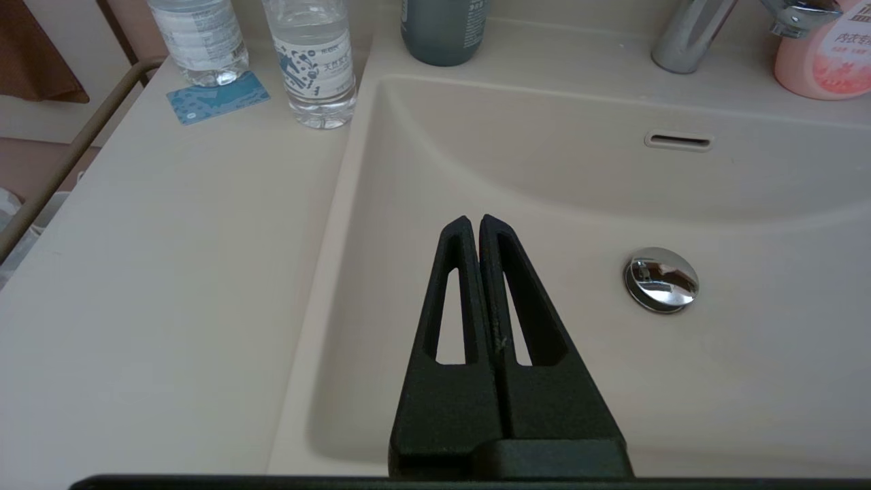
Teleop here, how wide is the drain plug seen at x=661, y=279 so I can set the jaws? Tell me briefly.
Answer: Around 6.7 cm, I'd say.
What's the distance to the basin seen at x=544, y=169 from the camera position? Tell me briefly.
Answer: The basin seen at x=544, y=169 sits about 45.0 cm away.
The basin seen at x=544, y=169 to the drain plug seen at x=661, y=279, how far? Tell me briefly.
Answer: The distance is about 15.7 cm.
